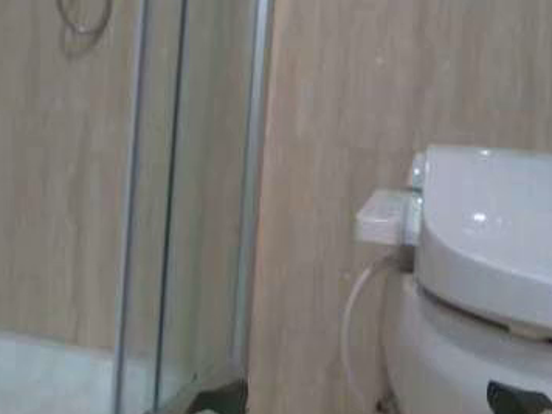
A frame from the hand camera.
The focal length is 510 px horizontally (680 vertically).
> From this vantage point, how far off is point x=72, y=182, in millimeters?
1261 millimeters.
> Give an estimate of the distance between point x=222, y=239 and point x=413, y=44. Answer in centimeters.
53.0 centimeters.
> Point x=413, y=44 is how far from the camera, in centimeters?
107.1 centimeters.
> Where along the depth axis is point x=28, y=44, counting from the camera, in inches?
51.2 inches.
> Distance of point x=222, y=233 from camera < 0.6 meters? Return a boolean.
False
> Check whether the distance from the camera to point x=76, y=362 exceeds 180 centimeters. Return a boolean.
False
